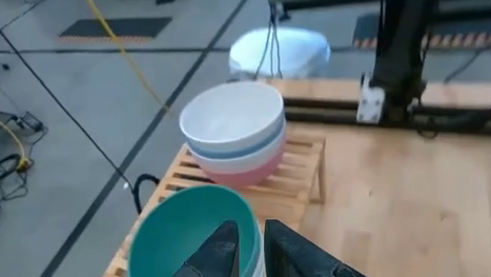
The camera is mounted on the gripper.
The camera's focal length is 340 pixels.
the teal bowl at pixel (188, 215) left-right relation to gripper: left
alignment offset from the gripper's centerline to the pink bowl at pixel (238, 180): right by 0.7 cm, down by 12.4 cm
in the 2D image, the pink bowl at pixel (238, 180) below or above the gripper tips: above
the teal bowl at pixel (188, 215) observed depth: 41.6 cm
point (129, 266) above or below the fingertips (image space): below
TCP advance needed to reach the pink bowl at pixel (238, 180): 37.5 cm
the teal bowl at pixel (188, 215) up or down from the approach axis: down
